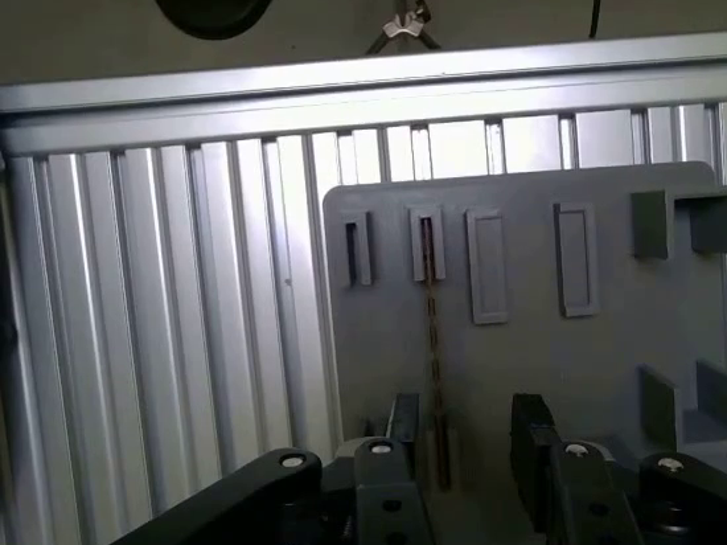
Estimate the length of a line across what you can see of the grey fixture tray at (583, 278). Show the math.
Physical size ≈ 21.1 cm
Opposite edges: (336, 356), (726, 327)
Size in the image = √((726 − 336)² + (356 − 327)²) = 391 px
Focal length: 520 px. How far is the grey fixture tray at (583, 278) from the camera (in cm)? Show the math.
Distance from the camera = focal length × physical size / size in the image = 520 × 21.1 / 391 = 28.1 cm
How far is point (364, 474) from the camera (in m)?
0.100
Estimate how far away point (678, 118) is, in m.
0.280
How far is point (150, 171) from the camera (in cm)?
27.3
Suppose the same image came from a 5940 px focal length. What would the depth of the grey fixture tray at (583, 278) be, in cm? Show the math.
Distance from the camera = focal length × physical size / size in the image = 5940 × 21.1 / 391 = 320.5 cm
